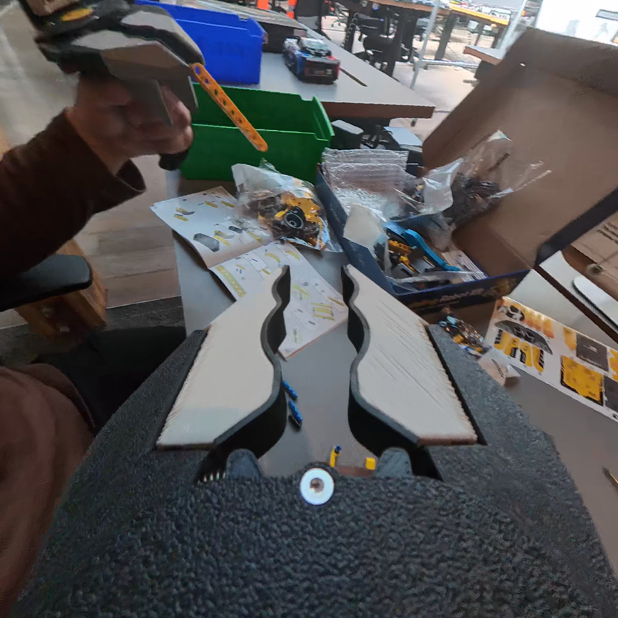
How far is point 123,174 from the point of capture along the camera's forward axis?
1.218 feet

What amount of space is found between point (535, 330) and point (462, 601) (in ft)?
1.610

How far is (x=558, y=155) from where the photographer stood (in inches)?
16.44

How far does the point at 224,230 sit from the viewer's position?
456 millimetres

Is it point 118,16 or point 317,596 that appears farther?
point 118,16

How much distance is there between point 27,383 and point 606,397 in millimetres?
681

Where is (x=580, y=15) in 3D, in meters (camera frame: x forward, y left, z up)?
(3.039, -3.028, 3.274)

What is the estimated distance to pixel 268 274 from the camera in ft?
1.378

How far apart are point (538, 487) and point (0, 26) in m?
5.828

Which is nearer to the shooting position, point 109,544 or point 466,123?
point 109,544

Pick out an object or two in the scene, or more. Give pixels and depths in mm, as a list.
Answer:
- sticker sheet [567, 361]: 391 mm
- dark blue box [462, 289]: 385 mm
- toy car [310, 59]: 767 mm
- grey tabletop [582, 452]: 317 mm
- open instruction booklet [257, 252]: 445 mm
- large open cardboard box [537, 138]: 444 mm

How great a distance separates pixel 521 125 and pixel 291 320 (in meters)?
0.503

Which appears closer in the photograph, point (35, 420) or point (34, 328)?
point (35, 420)

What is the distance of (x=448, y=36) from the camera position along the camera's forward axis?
13.477 ft

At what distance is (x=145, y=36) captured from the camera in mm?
212

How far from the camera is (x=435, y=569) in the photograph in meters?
0.043

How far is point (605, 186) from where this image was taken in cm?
37.0

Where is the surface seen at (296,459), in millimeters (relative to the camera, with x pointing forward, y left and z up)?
(285, 11, -143)
